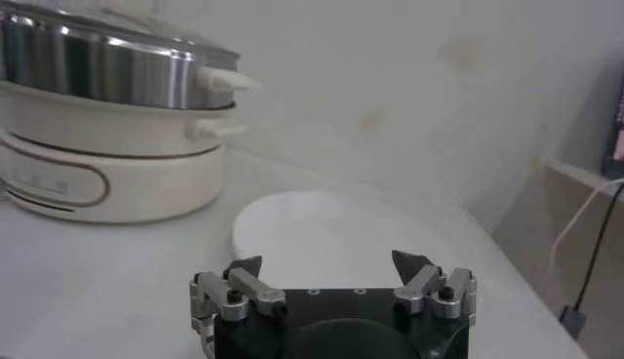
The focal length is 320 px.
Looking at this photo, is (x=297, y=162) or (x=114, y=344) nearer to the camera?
(x=114, y=344)

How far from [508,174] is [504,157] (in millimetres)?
41

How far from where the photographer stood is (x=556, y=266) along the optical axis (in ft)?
2.420

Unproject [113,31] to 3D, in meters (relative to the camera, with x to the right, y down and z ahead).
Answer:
(-0.191, -0.146, 0.303)

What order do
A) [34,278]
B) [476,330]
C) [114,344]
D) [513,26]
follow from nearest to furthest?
[114,344]
[34,278]
[476,330]
[513,26]

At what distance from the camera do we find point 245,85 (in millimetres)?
412

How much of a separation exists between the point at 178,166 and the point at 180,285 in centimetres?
15.0

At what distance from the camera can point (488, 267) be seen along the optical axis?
500mm

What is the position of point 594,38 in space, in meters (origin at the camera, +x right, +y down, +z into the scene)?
(0.550, -0.288, 0.625)

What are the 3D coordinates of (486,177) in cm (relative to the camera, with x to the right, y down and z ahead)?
(39.3, -1.9, 73.2)

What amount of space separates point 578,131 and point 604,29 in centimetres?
19.5

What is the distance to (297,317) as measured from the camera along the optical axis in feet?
0.472

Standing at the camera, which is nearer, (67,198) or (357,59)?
(67,198)

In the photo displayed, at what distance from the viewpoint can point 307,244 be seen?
1.445 feet

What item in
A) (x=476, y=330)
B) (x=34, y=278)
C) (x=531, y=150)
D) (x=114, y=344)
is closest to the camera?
(x=114, y=344)

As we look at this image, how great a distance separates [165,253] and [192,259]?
3.3 cm

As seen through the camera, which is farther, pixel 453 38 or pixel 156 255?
pixel 453 38

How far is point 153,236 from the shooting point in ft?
1.279

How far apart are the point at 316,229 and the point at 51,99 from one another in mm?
347

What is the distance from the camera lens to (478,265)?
0.499 m

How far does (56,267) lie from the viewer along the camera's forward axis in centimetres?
31.1

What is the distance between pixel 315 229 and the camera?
1.583 ft

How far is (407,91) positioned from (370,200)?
0.252 m
